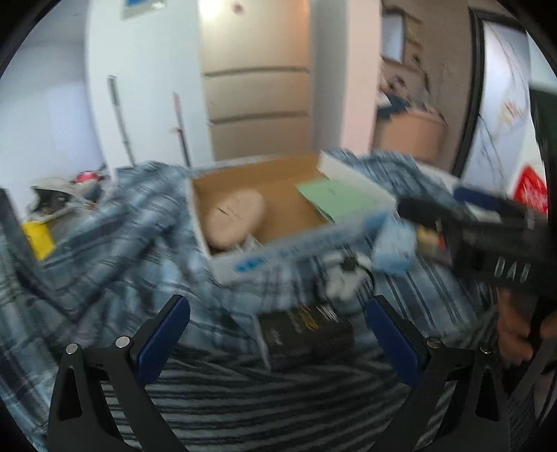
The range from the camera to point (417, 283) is 0.199 metres.
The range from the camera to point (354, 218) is 0.220 metres.
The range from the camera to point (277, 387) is 0.111 metres.
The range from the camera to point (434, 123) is 1.184 metres.
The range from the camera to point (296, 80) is 0.849 metres.
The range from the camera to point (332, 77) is 1.064 metres.
